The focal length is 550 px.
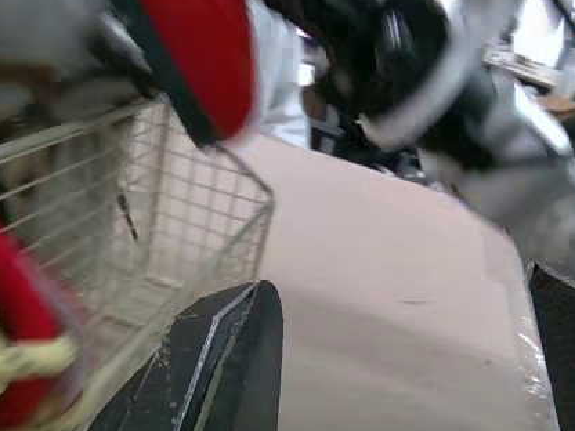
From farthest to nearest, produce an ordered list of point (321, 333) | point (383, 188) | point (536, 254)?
point (383, 188), point (321, 333), point (536, 254)

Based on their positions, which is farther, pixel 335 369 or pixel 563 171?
pixel 335 369

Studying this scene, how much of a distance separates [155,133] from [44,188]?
3.00 inches

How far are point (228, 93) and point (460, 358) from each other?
0.267m

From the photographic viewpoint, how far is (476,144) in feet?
0.771

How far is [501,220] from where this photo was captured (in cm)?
25.6

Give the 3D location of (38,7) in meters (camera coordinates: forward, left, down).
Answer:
(0.196, 0.081, -0.068)

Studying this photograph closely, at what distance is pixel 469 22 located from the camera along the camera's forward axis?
21.0 centimetres

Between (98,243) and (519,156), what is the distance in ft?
0.695

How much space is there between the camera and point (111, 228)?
1.004ft

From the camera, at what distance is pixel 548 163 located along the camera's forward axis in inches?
9.30

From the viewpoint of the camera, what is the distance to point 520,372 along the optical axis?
37.2 cm

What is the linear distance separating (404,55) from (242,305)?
15.8 centimetres

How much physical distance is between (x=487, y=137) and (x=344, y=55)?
0.231 feet

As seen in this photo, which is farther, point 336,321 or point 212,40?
point 336,321

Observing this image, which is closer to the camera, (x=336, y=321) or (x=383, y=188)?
(x=336, y=321)

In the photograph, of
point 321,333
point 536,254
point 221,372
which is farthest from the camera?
point 321,333

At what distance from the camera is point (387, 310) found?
41.0 cm

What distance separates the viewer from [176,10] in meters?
0.182

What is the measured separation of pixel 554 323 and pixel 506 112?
16.3 centimetres

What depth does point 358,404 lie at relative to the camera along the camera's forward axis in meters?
0.308

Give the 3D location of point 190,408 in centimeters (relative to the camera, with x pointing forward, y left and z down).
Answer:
(6.1, 1.1, 2.2)

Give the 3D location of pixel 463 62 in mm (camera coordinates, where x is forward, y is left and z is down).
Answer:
(212, -69, -59)
